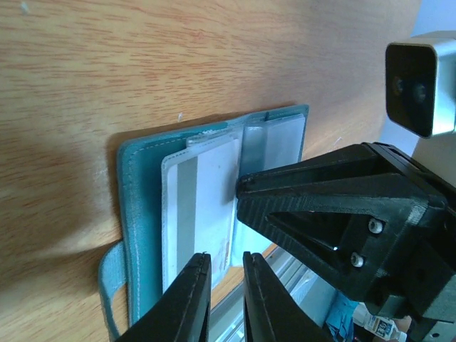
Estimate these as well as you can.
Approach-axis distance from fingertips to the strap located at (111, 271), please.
0.8 centimetres.
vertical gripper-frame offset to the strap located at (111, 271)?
Down: 1.1 centimetres.
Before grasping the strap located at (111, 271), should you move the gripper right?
Nope.
